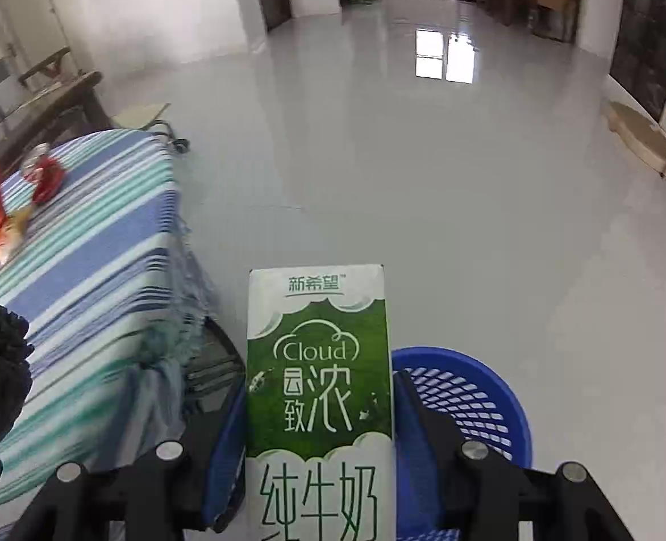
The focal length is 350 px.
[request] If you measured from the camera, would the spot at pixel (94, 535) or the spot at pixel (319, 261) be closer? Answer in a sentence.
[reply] In this photo, of the spot at pixel (94, 535) and the spot at pixel (319, 261), the one closer to the camera is the spot at pixel (94, 535).
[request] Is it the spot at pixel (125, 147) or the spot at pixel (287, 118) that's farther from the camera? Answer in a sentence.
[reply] Comparing the spot at pixel (125, 147) with the spot at pixel (287, 118), the object at greater depth is the spot at pixel (287, 118).
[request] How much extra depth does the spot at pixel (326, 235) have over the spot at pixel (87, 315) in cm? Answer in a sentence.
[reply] From the camera, the spot at pixel (326, 235) is more distant than the spot at pixel (87, 315) by 67.6cm.
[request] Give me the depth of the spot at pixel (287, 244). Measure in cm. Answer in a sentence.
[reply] Looking through the camera, the spot at pixel (287, 244) is about 87.2cm away.
